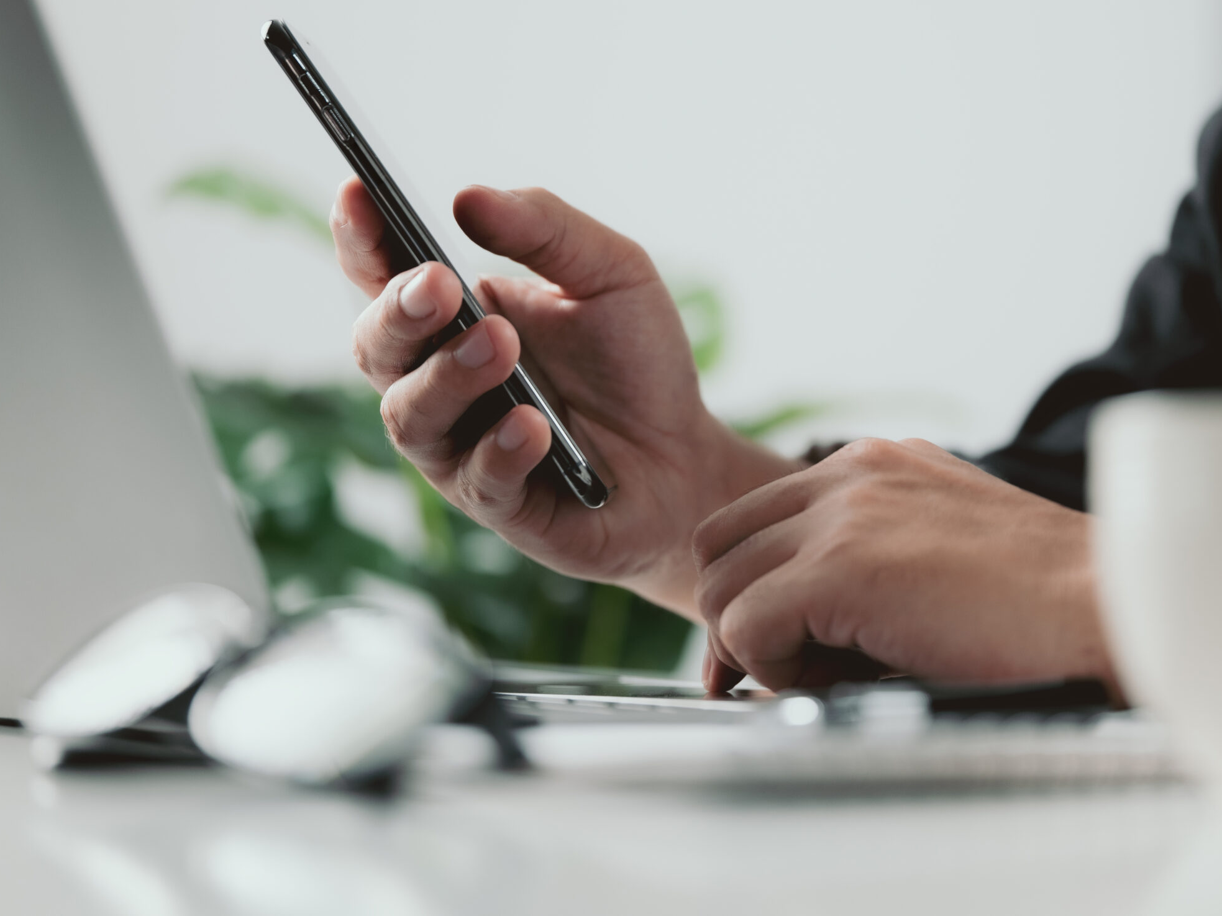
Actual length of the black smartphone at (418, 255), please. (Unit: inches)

5.9 in

